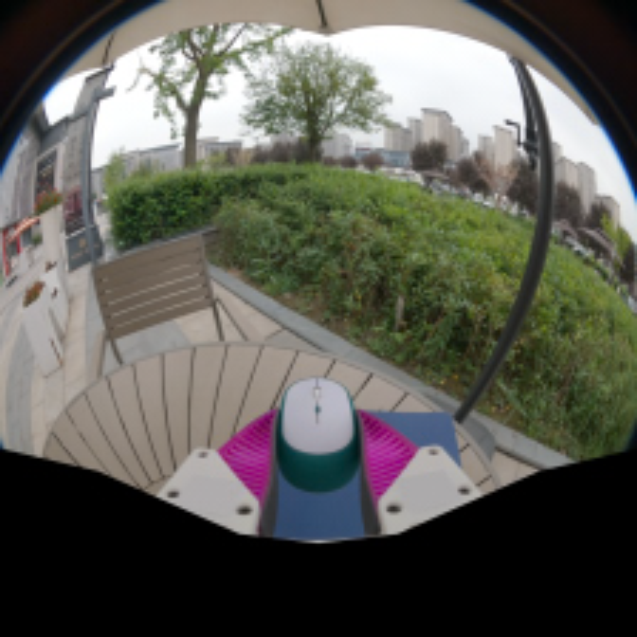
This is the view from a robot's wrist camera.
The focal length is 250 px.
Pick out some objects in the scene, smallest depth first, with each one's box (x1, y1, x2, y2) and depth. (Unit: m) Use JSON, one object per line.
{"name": "blue mouse pad", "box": [273, 412, 461, 540], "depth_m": 0.216}
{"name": "brown slatted chair", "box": [88, 233, 259, 381], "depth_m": 0.716}
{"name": "green hedge", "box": [108, 165, 301, 250], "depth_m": 2.273}

